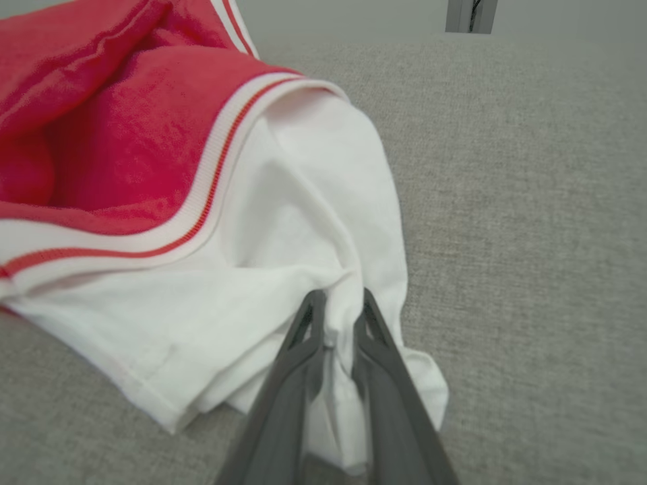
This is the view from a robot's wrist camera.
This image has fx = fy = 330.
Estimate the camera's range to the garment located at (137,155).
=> Maybe 129mm.
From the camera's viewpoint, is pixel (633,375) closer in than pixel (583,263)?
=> yes
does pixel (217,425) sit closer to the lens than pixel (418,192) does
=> yes
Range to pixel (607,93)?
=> Somewhere near 156mm.
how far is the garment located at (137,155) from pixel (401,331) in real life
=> Around 114mm.
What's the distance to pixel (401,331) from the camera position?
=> 91mm, roughly.
